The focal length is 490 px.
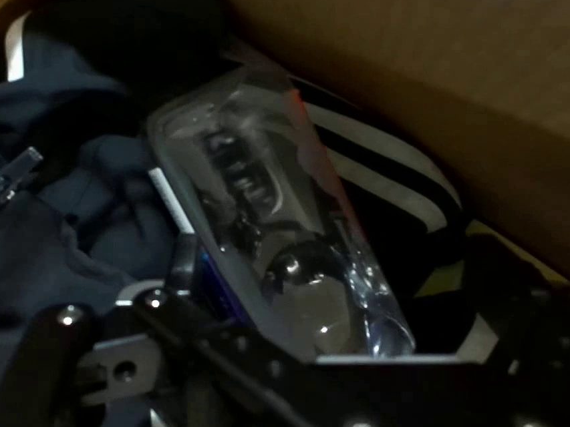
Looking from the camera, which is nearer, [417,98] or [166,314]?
[166,314]

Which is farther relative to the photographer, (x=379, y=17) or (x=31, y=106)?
(x=31, y=106)

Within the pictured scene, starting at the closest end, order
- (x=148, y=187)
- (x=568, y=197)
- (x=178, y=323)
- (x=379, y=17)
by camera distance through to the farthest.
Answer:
(x=178, y=323), (x=379, y=17), (x=568, y=197), (x=148, y=187)

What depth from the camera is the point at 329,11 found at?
6.25 inches

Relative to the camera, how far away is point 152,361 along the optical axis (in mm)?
113

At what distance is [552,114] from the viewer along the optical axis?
0.12 meters

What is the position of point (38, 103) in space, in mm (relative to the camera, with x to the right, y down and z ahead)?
(-97, -43, 185)

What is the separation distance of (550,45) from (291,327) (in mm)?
119

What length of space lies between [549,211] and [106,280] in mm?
165

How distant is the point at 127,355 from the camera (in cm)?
11.0

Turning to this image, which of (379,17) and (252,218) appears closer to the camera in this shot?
(379,17)

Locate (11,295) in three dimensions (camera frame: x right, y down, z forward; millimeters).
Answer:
(-108, 33, 185)

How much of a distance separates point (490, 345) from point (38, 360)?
0.518ft

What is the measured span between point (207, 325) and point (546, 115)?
0.320 feet

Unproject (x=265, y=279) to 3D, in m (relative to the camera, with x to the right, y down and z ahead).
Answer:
(-0.007, 0.024, 0.177)

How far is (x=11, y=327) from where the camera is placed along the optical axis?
0.18m

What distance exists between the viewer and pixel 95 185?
21.0 cm

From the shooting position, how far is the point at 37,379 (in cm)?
8.6

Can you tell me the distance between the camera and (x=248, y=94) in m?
0.18

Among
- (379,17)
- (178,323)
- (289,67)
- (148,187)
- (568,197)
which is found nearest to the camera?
(178,323)

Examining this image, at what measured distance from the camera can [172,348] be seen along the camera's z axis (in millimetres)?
98

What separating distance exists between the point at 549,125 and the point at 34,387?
0.13 m

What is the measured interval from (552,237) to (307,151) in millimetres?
107
